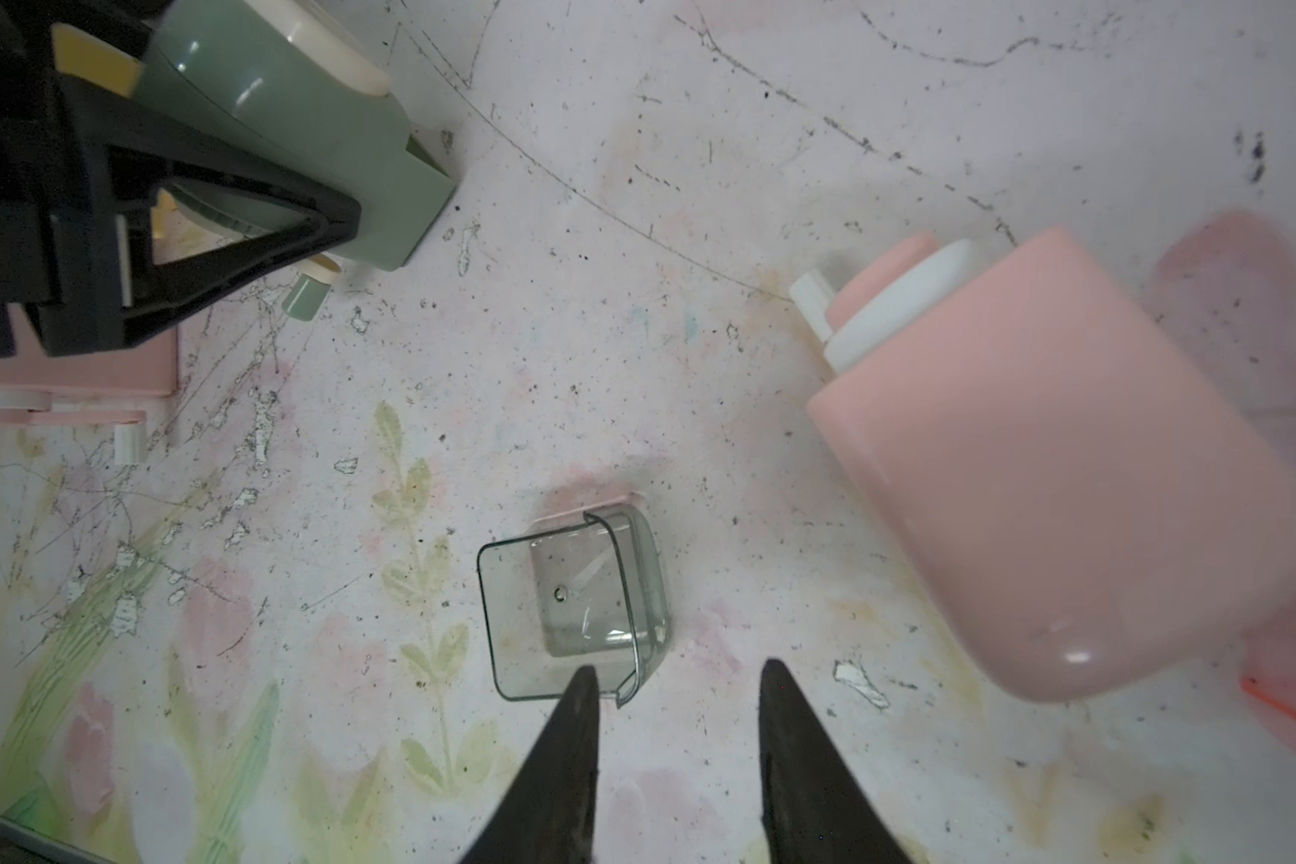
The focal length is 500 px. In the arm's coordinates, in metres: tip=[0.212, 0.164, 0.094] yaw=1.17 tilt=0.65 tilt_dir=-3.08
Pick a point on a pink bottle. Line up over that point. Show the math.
Pink bottle: at (1048, 464)
Spot straight below the gripper: (753, 593)
Error right in the image ≈ 0.062 m
Error up in the image ≈ 0.040 m
Image right, in the arm's axes = (cos(yaw), sin(yaw)) = (cos(1.17), sin(1.17)) = (0.390, 0.921)
Image up, in the arm's axes = (-sin(yaw), cos(yaw)) = (-0.921, 0.390)
Move = error right × image right + error up × image up = 0.062 × (0.390, 0.921) + 0.040 × (-0.921, 0.390) = (-0.013, 0.073) m
Target = tip + move = (0.212, 0.164) + (-0.013, 0.073) = (0.199, 0.237) m
Length of the move = √((-0.013)² + 0.073²) = 0.074 m
Lined up before moving (within 0.02 m)? 0.074 ≥ 0.02, so no
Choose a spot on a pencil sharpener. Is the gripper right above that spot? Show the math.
Pencil sharpener: at (288, 118)
Spot straight below the gripper: (753, 593)
Error right in the image ≈ -0.133 m
Error up in the image ≈ 0.143 m
Image right, in the arm's axes = (cos(yaw), sin(yaw)) = (cos(1.17), sin(1.17)) = (0.390, 0.921)
Image up, in the arm's axes = (-sin(yaw), cos(yaw)) = (-0.921, 0.390)
Move = error right × image right + error up × image up = -0.133 × (0.390, 0.921) + 0.143 × (-0.921, 0.390) = (-0.184, -0.067) m
Target = tip + move = (0.212, 0.164) + (-0.184, -0.067) = (0.028, 0.097) m
Length of the move = √((-0.184)² + (-0.067)²) = 0.196 m
Lined up (within 0.02 m)? 0.196 ≥ 0.02, so no
